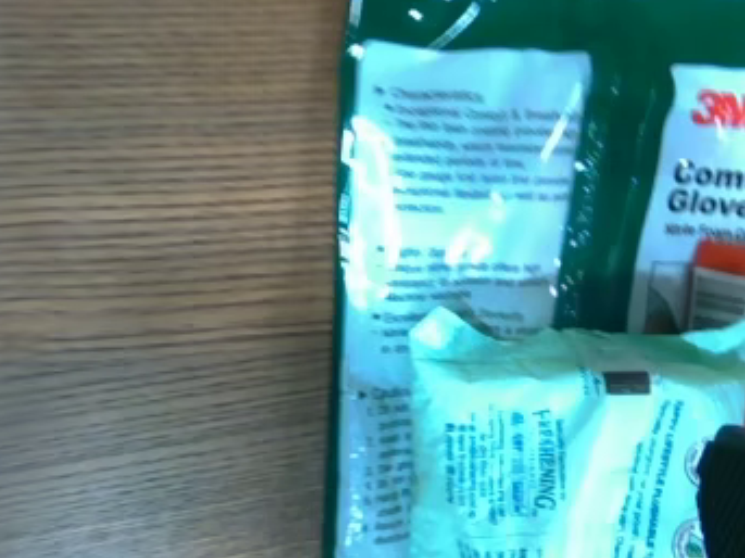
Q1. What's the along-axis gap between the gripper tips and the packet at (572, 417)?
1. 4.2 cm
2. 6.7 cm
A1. 1. 4.2 cm

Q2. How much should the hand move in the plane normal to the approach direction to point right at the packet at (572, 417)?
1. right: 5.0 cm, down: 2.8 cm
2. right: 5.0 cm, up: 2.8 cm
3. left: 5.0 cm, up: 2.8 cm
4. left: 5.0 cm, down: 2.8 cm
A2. 1. right: 5.0 cm, down: 2.8 cm

